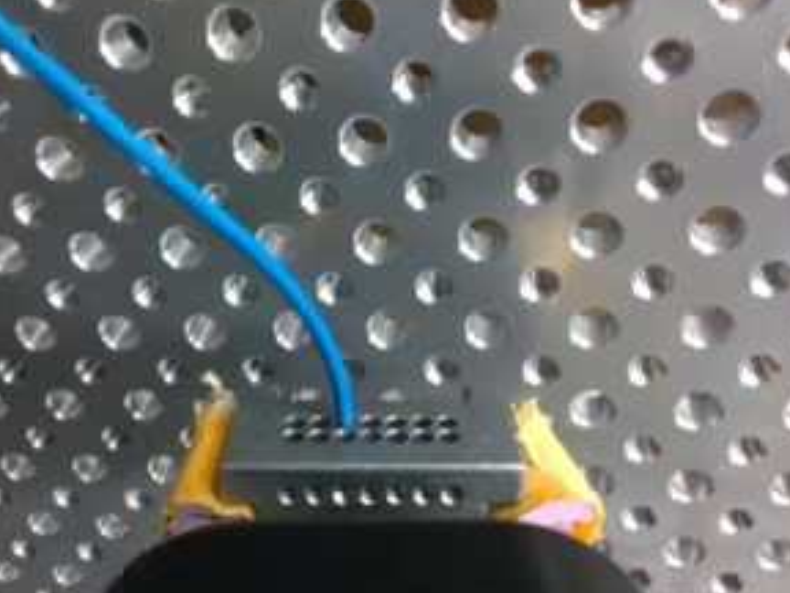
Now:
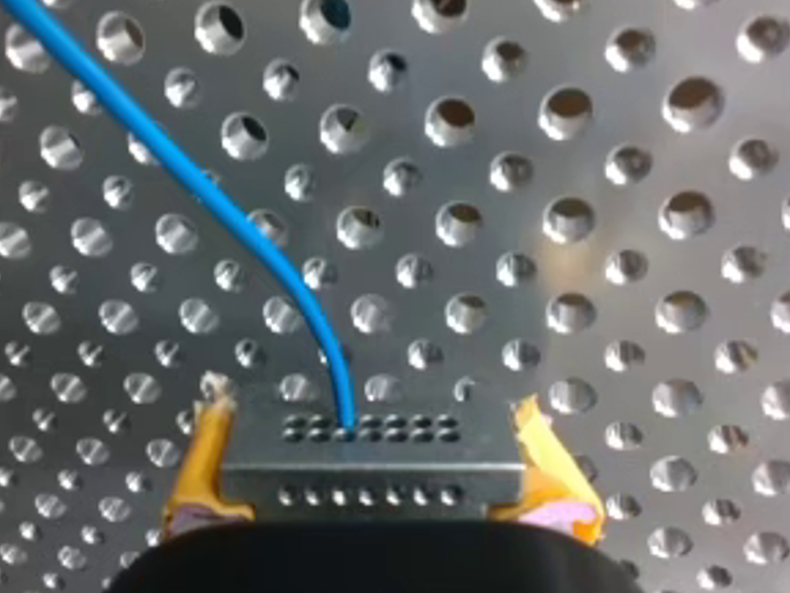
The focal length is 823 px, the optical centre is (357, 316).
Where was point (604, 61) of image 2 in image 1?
out of view
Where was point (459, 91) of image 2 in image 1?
out of view
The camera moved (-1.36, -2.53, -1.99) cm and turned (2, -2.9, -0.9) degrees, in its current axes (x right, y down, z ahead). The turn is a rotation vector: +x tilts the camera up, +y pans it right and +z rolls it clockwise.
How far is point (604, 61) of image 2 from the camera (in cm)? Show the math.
Match in image 1: out of view, so can't triangulate
Estimated depth ~ 13.8 cm
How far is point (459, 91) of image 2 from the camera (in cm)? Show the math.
Match in image 1: out of view, so can't triangulate
Estimated depth ~ 14.6 cm
